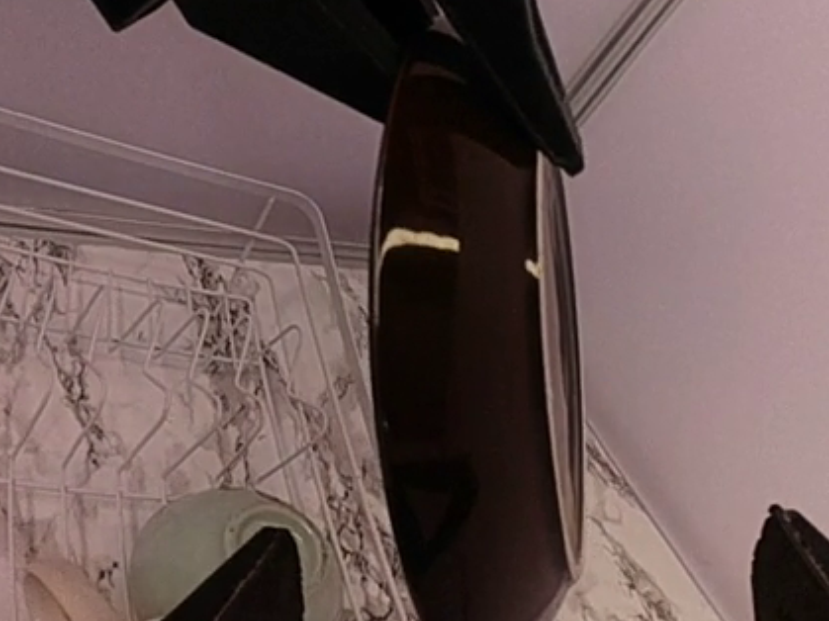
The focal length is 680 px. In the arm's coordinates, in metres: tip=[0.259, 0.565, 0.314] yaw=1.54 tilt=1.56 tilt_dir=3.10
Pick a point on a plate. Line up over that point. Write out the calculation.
Plate: at (471, 422)
Where the gripper would land: (506, 576)
Error right in the picture ≈ -0.017 m
Error up in the picture ≈ 0.012 m
Picture right, in the arm's axes = (cos(yaw), sin(yaw)) = (cos(1.54), sin(1.54)) = (0.031, 1.000)
Picture up, in the arm's axes = (-sin(yaw), cos(yaw)) = (-1.000, 0.031)
Move = error right * picture right + error up * picture up = -0.017 * (0.031, 1.000) + 0.012 * (-1.000, 0.031) = (-0.013, -0.017) m
New position = tip + move = (0.259, 0.565) + (-0.013, -0.017) = (0.246, 0.548) m
Length of the move = sqrt((-0.013)^2 + (-0.017)^2) = 0.021 m
Already lined up (within 0.02 m)? 0.021 >= 0.02, so no
